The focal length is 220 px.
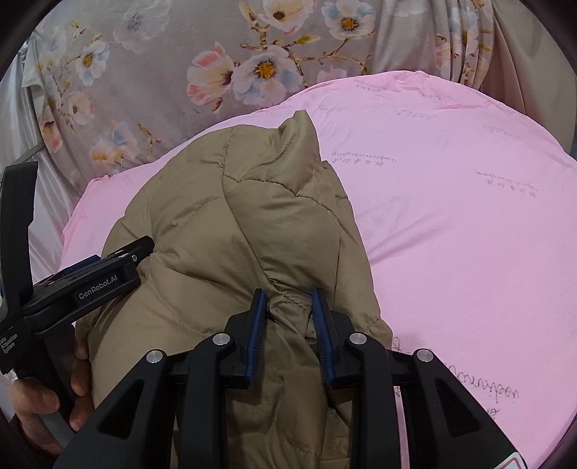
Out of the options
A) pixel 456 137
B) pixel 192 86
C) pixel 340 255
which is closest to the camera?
pixel 340 255

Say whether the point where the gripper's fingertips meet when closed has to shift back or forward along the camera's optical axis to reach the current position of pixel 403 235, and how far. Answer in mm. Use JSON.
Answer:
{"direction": "forward", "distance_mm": 38}

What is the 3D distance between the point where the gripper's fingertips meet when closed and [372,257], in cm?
7.6

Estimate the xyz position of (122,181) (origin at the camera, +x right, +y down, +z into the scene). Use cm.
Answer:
(-59.5, -21.6, 60.9)

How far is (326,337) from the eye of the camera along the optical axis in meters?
0.08

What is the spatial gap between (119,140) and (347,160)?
82.1cm

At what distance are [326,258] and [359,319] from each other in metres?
0.04

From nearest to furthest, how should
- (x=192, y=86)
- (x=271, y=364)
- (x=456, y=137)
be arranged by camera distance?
(x=271, y=364)
(x=456, y=137)
(x=192, y=86)

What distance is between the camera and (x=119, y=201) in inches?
21.04

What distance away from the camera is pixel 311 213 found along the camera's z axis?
0.392 ft

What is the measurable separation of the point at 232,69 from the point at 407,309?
0.72 meters

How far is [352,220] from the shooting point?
13.9cm

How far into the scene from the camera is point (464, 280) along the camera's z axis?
0.402ft

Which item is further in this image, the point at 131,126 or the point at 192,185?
the point at 131,126

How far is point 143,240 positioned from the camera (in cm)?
15.0

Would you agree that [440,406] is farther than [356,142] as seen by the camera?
No

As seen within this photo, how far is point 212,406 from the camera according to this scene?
0.151ft

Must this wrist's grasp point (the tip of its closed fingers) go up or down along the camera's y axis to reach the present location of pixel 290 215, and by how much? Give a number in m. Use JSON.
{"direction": "up", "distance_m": 0.050}

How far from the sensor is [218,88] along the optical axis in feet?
1.81

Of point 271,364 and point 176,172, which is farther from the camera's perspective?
point 176,172

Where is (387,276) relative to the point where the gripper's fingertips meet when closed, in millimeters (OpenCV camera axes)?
(68, -12, 20)

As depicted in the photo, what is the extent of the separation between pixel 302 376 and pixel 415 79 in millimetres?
773

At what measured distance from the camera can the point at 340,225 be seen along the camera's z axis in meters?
0.13

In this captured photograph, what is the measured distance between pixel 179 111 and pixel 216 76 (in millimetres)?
170

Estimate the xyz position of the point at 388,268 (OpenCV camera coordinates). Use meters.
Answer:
(0.073, 0.019, 0.154)

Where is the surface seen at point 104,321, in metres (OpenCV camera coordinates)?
(-0.131, 0.056, 0.111)

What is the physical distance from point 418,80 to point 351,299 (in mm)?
722
